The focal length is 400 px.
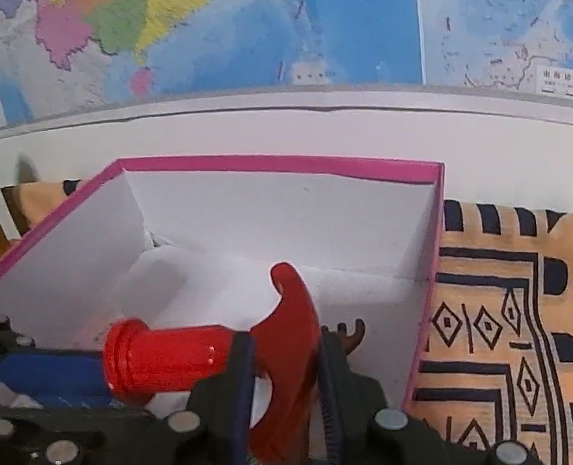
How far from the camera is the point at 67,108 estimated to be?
1.469ft

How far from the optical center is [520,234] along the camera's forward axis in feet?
0.86

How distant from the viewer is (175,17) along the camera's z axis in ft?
1.05

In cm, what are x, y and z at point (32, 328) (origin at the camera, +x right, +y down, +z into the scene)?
(-21.1, 7.7, 27.7)

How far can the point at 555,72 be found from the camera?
0.723 ft

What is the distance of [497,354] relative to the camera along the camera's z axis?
24.4 cm

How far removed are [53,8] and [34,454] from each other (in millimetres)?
487

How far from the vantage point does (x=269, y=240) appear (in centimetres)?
34.2

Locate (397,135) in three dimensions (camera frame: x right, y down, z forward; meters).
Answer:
(0.088, -0.077, 0.305)

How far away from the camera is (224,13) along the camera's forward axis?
30.2cm

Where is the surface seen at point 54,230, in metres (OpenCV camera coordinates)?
(-0.195, -0.003, 0.298)

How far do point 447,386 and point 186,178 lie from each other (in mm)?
261

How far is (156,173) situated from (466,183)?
266mm

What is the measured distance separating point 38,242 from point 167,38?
0.717 ft

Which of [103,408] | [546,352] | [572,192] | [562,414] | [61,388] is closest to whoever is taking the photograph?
[103,408]

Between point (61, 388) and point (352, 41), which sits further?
point (352, 41)

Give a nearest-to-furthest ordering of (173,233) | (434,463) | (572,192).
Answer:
(434,463) → (572,192) → (173,233)

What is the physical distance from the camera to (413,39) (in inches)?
10.08

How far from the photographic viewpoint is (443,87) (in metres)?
0.27

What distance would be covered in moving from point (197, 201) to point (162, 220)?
5.8cm

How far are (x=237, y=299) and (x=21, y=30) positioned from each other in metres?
0.47

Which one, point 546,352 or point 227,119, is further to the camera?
point 227,119

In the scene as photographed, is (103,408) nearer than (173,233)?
Yes
